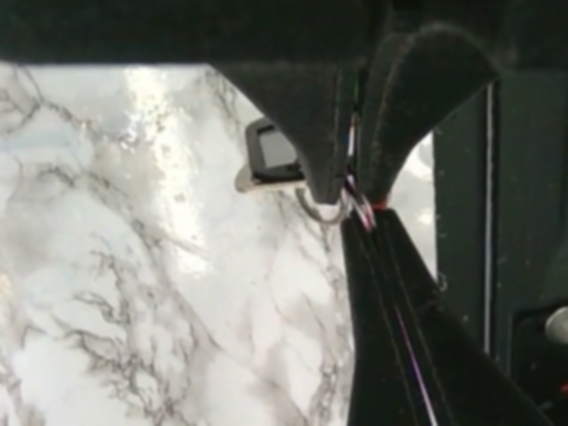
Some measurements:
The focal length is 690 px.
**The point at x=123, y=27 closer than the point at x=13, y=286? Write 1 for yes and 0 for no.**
1

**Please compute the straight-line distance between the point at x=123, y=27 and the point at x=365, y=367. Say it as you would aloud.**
three inches

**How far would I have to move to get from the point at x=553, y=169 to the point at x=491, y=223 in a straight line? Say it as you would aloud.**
two inches

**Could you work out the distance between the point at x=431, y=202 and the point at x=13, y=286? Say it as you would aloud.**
ten inches

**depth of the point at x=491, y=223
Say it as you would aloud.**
sixteen inches

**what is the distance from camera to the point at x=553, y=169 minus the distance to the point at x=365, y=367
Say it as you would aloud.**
twelve inches

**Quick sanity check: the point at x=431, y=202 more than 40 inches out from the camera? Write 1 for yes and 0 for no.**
0

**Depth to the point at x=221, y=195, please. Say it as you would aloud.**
fifteen inches

